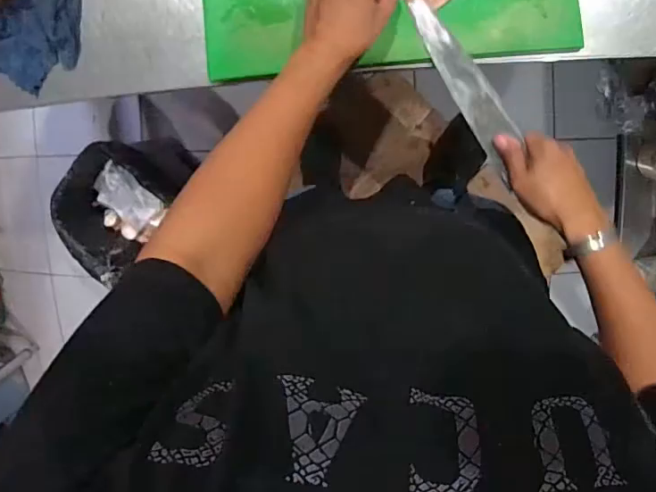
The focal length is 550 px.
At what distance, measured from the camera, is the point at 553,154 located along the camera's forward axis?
508 millimetres

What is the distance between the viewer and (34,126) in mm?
1473

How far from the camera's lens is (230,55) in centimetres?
58.7

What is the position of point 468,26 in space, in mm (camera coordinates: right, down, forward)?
(156, -236, 554)

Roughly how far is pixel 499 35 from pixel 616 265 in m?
0.28

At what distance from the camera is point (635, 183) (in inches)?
49.20

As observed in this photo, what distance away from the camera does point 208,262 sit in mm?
413

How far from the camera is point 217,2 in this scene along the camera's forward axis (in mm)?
574

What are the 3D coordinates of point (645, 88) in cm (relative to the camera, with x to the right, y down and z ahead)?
(79.1, -35.5, 115.5)

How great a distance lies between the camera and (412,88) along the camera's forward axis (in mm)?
1363

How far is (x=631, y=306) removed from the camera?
451 millimetres

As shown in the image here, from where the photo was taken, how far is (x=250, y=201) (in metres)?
0.43

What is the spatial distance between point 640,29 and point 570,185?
235 millimetres

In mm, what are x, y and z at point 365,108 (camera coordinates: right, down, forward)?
(99, -358, 1402)
